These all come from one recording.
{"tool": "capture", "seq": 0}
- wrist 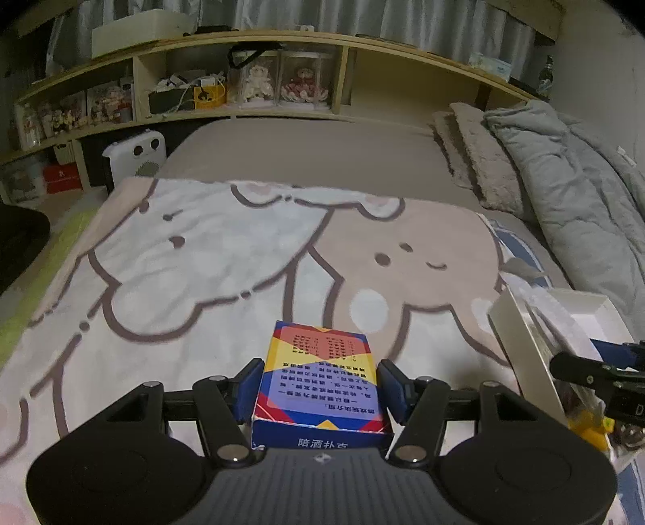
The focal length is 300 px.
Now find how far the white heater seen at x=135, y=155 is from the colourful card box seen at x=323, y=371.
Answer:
About 37.9 in, straight-line.
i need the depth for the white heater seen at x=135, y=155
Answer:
It's 28.9 in away.
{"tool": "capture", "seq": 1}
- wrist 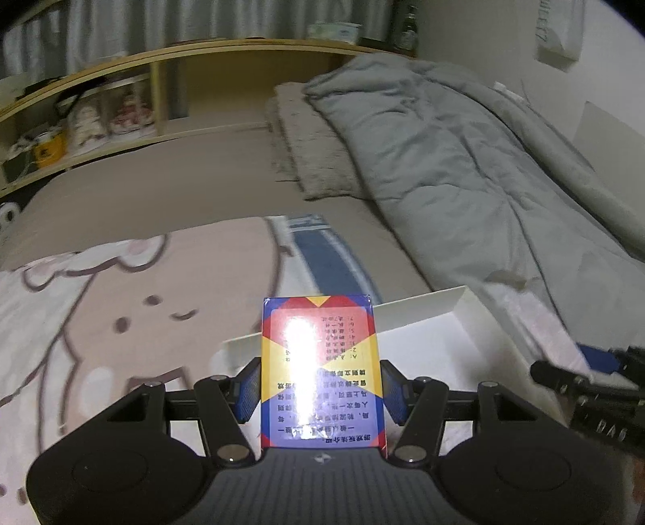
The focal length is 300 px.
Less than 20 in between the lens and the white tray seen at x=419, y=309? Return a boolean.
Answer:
true
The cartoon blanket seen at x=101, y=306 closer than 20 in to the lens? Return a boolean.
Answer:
true
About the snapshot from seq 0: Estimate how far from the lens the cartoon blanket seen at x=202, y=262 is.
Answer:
It's 13.9 in away.
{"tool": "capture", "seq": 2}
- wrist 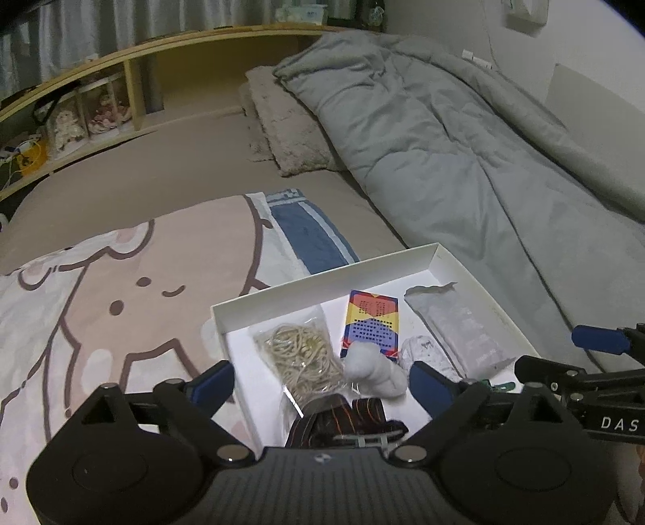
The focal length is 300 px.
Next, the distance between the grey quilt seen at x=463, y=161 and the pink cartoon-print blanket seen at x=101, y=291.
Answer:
roughly 24.0 in
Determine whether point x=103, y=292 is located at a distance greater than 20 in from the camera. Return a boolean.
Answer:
false
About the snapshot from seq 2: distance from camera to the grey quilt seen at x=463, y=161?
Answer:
Estimated at 17.3 in.
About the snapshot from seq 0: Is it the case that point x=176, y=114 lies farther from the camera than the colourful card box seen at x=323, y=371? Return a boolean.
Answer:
true
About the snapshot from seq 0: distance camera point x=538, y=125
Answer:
I'd estimate 20.9 in.
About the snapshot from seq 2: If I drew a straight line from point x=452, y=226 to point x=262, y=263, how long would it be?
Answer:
That's roughly 10.5 in.
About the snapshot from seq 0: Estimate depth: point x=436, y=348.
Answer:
Estimated at 12.5 in.
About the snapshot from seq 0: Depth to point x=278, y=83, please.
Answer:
33.4 in, roughly.
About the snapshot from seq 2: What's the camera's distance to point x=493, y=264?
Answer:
14.0 in, roughly.
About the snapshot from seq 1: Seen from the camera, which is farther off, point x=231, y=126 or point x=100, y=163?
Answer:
Point x=231, y=126, by depth.
